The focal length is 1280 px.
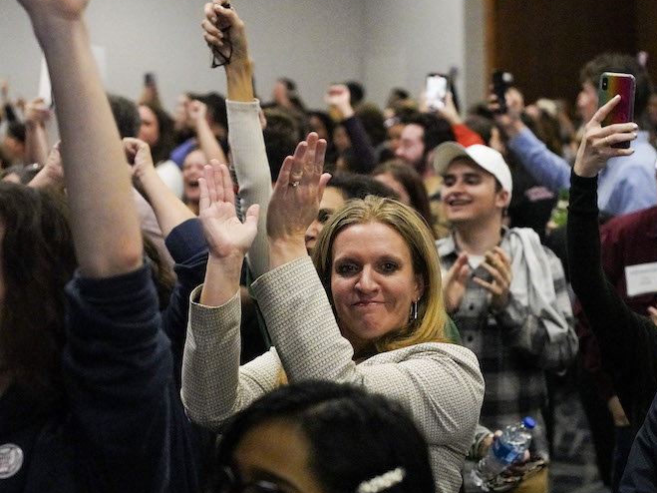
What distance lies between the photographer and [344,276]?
8.51ft

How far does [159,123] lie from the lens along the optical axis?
7.27 meters

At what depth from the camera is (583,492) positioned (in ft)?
19.1

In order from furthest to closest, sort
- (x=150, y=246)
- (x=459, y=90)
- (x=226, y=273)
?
(x=459, y=90) > (x=150, y=246) > (x=226, y=273)

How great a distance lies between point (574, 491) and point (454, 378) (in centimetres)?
374

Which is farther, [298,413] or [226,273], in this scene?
[226,273]

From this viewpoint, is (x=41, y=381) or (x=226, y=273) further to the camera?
(x=226, y=273)

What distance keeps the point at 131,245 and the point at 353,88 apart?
11973 mm

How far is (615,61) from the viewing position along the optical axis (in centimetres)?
634

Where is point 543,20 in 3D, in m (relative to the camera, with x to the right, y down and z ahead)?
(2.56, -2.68, 15.20)

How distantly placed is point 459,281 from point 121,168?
2.36 m

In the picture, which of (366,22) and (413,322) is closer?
(413,322)

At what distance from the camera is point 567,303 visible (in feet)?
13.2

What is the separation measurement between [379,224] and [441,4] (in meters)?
12.4

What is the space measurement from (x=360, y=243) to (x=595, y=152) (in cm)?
64

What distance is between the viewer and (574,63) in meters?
15.6

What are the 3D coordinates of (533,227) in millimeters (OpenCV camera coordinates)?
(967, -92, 5998)

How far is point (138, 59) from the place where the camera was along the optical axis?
614 inches

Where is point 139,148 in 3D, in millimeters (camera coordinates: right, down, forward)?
(-421, -218, 2901)

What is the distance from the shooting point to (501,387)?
3.85 meters

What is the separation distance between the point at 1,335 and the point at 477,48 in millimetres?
13261

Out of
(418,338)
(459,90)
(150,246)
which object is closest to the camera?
(418,338)

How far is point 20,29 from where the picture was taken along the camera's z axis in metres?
15.6
